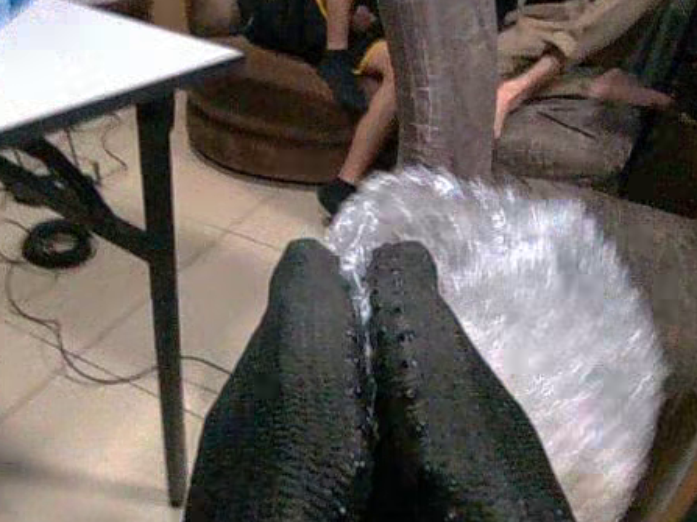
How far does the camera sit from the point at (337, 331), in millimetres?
73 mm
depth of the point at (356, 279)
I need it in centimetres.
9.2 cm
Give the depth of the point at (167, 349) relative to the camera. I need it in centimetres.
78.8 cm
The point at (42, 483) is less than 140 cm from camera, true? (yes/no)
Yes
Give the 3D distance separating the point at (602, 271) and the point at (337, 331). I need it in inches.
2.9 in
